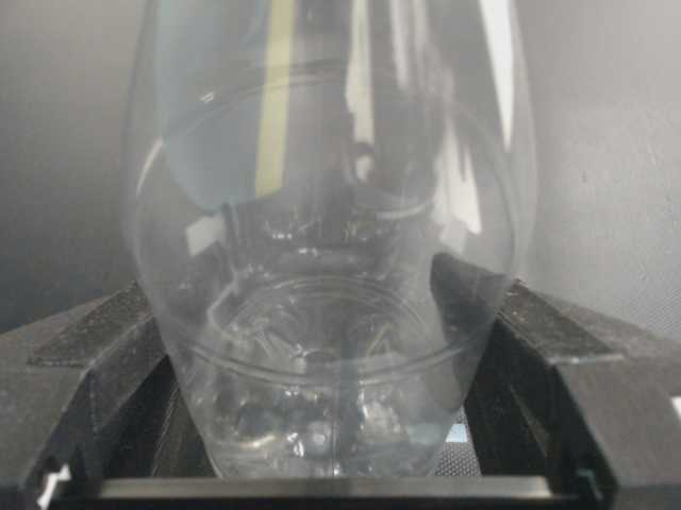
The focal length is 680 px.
How far back from the lens is the spot at pixel <611, 211>?
0.211 meters.
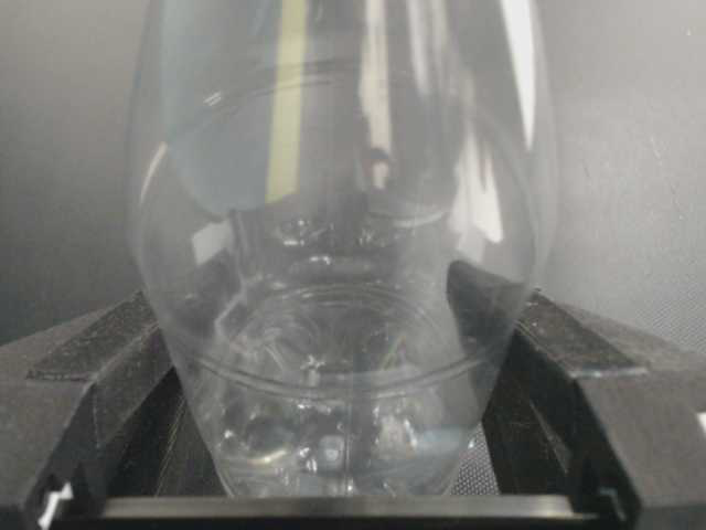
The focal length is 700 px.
How far back from the lens is the spot at pixel <643, 160>?
0.196 meters.
